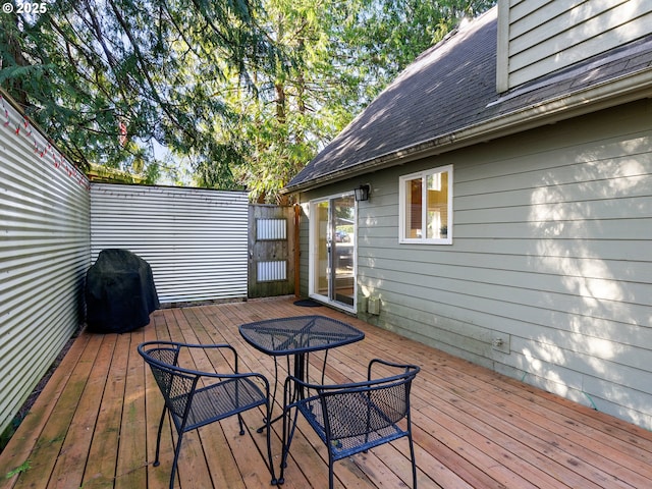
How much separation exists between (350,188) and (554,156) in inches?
121

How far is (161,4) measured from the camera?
393cm

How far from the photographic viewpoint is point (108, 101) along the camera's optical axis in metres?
4.75

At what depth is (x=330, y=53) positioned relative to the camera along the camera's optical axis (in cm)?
1026

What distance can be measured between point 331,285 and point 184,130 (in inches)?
134

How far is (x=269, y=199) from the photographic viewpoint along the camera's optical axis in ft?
36.3

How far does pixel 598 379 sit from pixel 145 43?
19.0ft

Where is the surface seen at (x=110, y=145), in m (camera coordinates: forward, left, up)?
(5.15, 3.23, 1.49)

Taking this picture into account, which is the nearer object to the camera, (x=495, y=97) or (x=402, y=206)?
(x=495, y=97)

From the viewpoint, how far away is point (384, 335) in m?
4.46

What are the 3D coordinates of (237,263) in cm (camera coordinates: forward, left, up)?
(673, 172, -37)

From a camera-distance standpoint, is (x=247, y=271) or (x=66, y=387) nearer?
(x=66, y=387)

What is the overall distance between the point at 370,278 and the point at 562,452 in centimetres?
320

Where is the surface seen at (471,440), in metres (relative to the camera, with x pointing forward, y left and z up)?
(2.16, -0.91, -1.23)

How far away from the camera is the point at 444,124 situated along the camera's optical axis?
3594mm

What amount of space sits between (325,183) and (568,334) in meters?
4.15

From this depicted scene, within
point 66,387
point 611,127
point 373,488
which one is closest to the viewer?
point 373,488

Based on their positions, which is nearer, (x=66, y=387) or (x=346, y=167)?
(x=66, y=387)

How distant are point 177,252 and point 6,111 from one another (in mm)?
4089

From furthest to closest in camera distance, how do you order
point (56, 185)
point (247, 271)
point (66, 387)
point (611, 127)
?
point (247, 271) > point (56, 185) > point (66, 387) > point (611, 127)

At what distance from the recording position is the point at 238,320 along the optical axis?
17.4ft

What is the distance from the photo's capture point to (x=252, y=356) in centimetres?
368

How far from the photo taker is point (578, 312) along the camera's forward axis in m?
2.64
